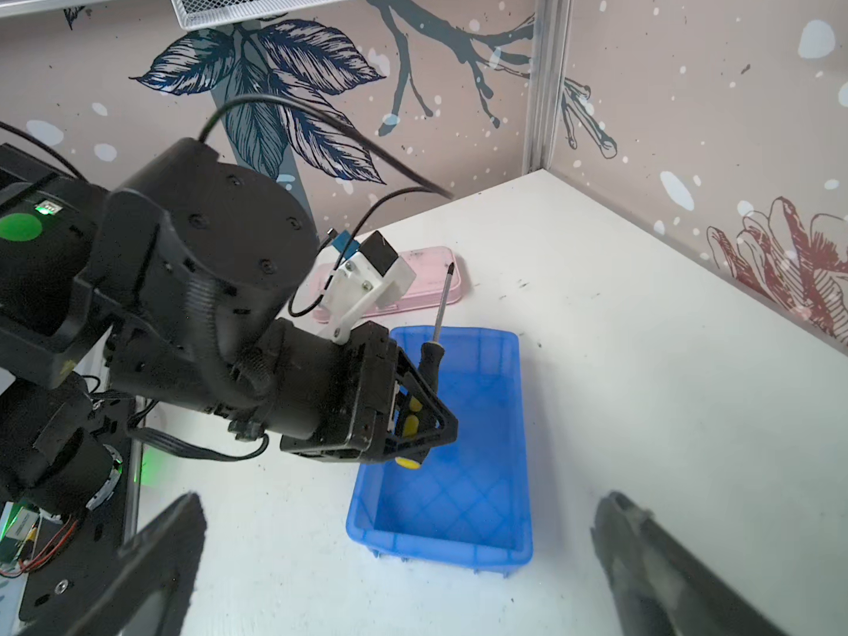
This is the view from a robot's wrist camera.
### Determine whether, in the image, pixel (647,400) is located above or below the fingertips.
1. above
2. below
1.

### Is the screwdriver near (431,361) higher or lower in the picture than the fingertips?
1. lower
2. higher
2.

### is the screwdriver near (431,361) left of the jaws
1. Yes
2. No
2.

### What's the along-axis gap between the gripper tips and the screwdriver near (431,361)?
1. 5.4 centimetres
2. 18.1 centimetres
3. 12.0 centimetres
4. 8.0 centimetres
2.

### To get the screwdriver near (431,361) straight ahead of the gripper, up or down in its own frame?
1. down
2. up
1.

